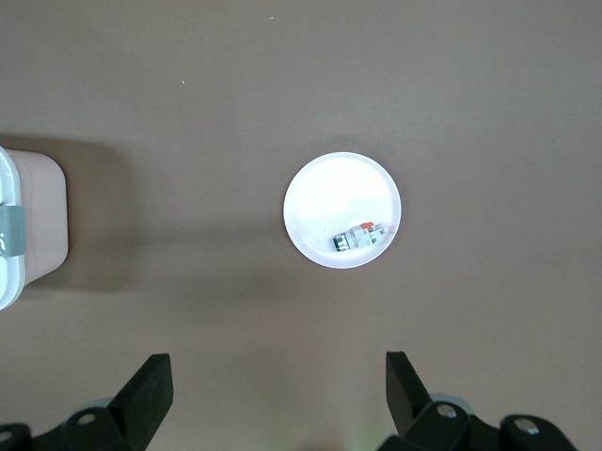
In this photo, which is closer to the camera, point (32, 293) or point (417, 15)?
point (417, 15)

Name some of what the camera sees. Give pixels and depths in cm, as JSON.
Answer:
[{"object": "pink plate", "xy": [342, 209], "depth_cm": 58.3}]

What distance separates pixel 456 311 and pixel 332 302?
0.686ft

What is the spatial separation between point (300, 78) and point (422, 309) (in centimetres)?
42.5

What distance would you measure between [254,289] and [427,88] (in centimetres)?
42.4

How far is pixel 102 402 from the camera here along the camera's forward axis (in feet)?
2.161

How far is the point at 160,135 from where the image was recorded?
22.87 inches

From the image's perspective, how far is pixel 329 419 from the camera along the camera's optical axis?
2.129 feet

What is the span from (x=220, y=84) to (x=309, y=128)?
155 millimetres

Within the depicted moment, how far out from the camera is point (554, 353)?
615mm

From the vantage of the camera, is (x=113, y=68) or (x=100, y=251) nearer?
(x=113, y=68)

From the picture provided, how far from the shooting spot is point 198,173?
0.588m

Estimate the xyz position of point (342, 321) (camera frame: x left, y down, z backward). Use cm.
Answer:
(-6.7, 16.1, -61.9)

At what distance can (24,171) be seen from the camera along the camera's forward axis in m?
0.482

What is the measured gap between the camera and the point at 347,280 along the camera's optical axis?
1.992 ft

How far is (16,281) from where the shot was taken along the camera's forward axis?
47.2 centimetres

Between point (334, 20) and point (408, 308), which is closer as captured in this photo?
point (334, 20)

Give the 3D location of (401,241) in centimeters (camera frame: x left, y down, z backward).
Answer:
(-16.0, 2.3, -59.3)
